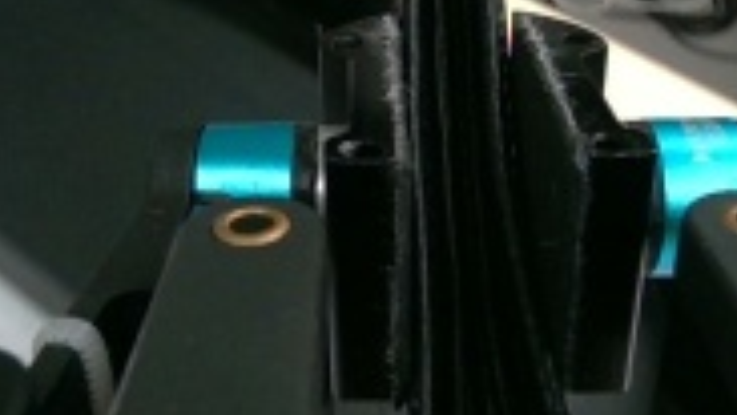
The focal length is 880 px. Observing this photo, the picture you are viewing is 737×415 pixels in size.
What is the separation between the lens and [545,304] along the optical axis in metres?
0.093

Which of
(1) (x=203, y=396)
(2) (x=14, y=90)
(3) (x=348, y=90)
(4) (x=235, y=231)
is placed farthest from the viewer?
(2) (x=14, y=90)

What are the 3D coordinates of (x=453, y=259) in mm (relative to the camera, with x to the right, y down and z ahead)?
(9, 6, 95)

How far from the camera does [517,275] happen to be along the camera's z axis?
3.64 inches

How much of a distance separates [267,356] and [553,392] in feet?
0.114

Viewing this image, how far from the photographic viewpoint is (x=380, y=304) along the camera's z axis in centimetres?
9.0

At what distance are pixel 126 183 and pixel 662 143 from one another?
0.721 ft

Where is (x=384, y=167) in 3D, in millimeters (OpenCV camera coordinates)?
(2, -4, 88)

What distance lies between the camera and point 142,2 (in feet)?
1.111

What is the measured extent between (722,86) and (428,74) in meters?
1.293

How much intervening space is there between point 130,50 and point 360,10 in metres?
0.087

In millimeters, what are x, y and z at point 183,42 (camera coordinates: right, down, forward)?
(-69, -62, 326)

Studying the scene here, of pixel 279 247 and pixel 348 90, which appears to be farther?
pixel 348 90

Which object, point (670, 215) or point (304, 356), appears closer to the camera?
point (304, 356)

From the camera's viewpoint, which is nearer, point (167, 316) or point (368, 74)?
point (167, 316)

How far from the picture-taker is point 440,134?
0.331 ft

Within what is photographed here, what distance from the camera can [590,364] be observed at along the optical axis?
0.092m

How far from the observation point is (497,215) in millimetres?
96

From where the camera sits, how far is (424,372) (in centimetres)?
8.9

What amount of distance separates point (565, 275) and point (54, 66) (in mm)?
263

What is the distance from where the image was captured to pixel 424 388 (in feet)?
0.291

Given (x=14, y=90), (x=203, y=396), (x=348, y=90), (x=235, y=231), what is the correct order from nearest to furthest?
(x=203, y=396) → (x=235, y=231) → (x=348, y=90) → (x=14, y=90)
